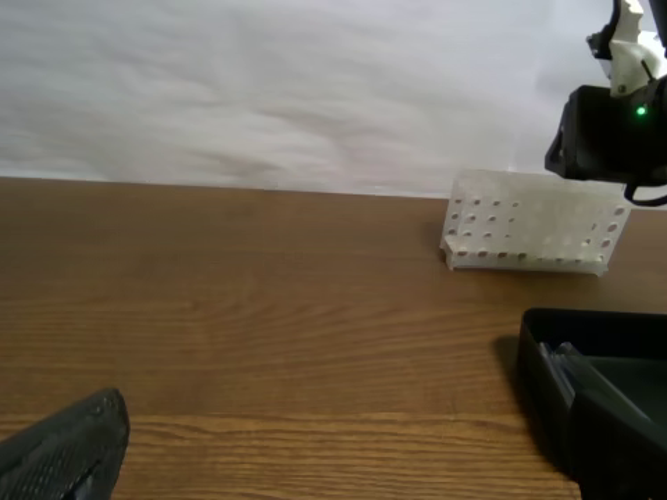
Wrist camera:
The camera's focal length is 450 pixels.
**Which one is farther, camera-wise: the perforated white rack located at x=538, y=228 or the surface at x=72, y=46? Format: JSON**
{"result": "surface at x=72, y=46"}

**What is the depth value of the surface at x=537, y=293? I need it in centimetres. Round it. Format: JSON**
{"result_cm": 45}

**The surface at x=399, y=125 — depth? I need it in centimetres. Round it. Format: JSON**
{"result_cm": 59}

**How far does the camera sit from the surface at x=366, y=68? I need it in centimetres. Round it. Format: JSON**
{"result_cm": 56}

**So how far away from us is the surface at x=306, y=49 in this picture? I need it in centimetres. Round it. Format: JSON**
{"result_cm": 54}

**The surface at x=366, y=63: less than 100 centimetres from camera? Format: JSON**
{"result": true}

